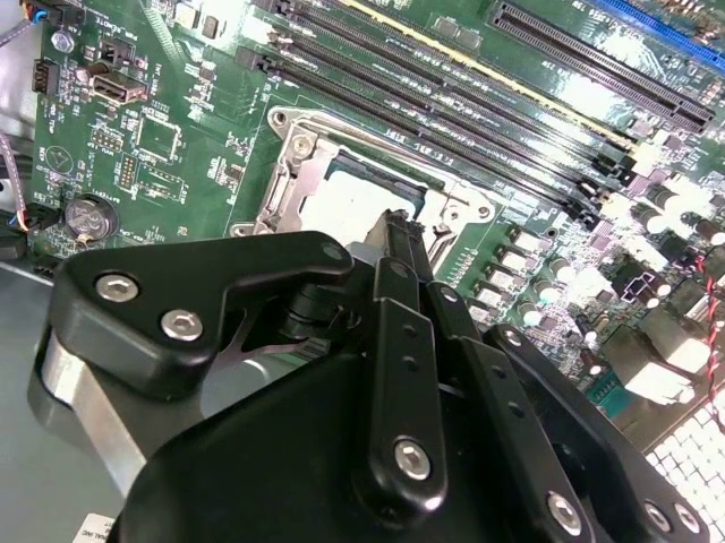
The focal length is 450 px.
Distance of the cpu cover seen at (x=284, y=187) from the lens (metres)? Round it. 0.19
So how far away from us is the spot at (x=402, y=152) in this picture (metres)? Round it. 0.18
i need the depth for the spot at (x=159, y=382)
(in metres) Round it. 0.07
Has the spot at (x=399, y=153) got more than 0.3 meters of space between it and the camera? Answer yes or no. No.
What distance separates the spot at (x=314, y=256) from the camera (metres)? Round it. 0.11
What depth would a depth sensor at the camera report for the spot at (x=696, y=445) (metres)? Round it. 0.19
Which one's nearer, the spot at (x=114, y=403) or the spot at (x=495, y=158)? spot at (x=114, y=403)
